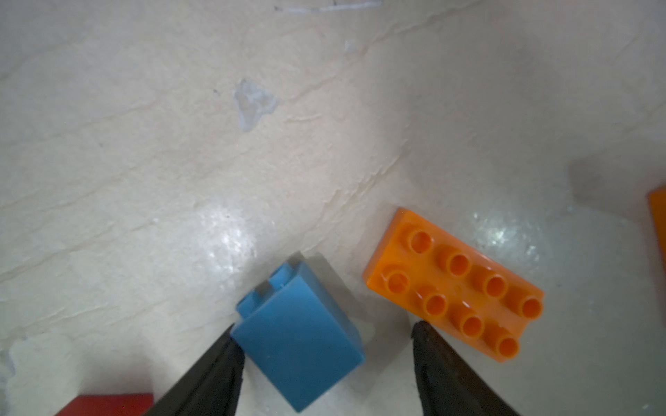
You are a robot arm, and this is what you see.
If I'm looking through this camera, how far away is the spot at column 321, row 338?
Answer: 81 millimetres
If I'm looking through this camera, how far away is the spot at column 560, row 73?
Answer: 94 millimetres
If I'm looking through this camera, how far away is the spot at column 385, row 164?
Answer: 95 millimetres
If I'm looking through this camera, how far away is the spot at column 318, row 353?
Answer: 82 millimetres
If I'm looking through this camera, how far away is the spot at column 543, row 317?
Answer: 103 millimetres
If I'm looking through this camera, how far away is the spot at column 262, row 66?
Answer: 90 millimetres
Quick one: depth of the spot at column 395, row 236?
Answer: 89 millimetres
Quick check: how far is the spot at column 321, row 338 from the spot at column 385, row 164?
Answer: 65 millimetres
